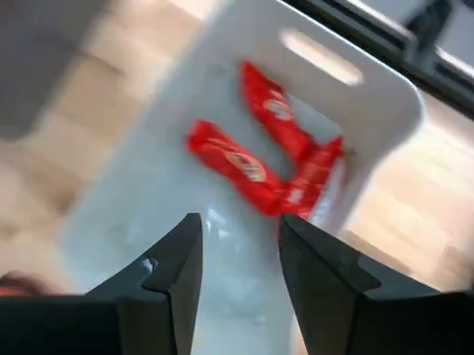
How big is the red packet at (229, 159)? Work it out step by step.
Real span ≈ 8.2 cm
Edge pixels: (193, 129), (279, 201)
Apparent span = √((279 - 193)² + (201 - 129)²) = 112 px
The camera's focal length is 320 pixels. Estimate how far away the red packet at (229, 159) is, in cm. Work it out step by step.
Distance = focal length × real span / apparent span = 320 × 8.2 / 112 = 23.4 cm
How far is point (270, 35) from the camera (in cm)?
21.2
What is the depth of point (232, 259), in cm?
24.3
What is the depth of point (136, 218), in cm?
24.3
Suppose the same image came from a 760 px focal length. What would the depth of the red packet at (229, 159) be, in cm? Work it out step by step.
Distance = focal length × real span / apparent span = 760 × 8.2 / 112 = 55.6 cm
